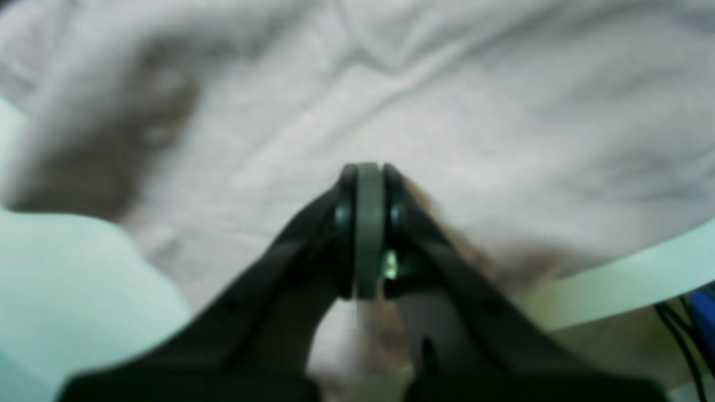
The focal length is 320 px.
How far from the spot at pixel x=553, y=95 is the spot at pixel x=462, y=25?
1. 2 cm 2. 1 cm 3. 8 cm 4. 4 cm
4
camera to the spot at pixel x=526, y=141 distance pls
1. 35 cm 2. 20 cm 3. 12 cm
3
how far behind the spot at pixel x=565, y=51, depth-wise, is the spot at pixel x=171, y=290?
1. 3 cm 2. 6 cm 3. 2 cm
2
